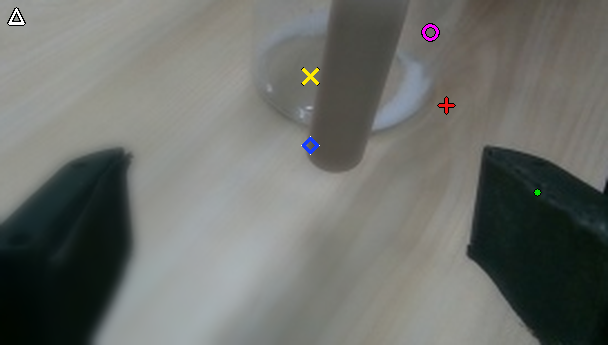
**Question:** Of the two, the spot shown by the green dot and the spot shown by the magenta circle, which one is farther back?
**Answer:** I'd go with the spot shown by the magenta circle.

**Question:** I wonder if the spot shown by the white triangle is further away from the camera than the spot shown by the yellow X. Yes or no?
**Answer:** Yes

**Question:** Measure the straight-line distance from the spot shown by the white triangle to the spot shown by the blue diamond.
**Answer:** Estimated: 16.7 centimetres.

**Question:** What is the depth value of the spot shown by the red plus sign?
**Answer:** Estimated at 21.2 centimetres.

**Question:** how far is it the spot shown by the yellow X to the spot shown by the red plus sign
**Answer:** approx 7.2 centimetres

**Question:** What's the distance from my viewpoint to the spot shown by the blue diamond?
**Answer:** Approximately 15.3 centimetres.

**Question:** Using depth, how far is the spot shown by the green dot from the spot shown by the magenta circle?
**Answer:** Roughly 9.8 centimetres in a straight line.

